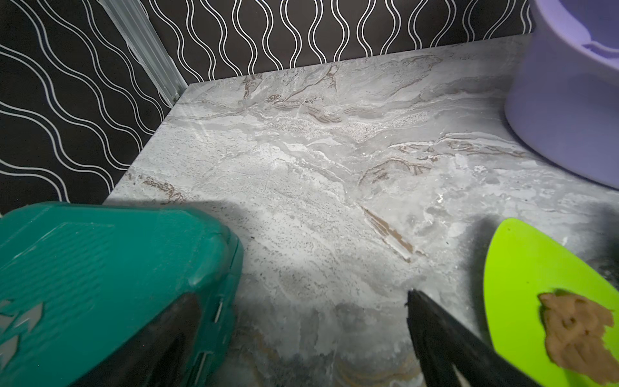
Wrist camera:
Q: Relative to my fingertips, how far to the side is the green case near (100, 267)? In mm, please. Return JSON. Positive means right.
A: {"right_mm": -116}
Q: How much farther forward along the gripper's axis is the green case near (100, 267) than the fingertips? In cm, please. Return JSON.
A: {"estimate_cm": 2.7}
